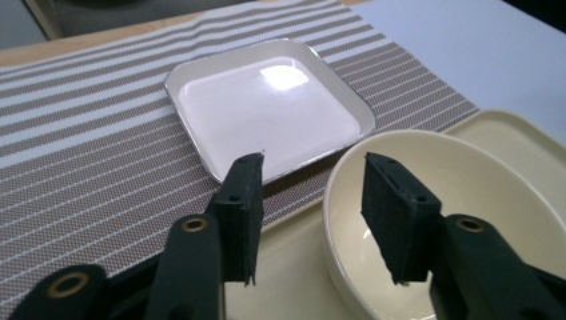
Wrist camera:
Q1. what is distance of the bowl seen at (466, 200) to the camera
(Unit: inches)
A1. I'd say 7.1 inches.

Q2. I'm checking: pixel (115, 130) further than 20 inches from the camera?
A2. no

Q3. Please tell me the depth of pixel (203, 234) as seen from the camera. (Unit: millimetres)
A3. Depth: 66 millimetres.

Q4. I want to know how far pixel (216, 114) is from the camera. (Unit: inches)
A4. It's about 10.2 inches away.

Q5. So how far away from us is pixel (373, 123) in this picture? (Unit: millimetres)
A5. Close to 245 millimetres.

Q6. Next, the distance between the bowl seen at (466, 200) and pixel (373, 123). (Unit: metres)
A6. Somewhere around 0.094 metres.

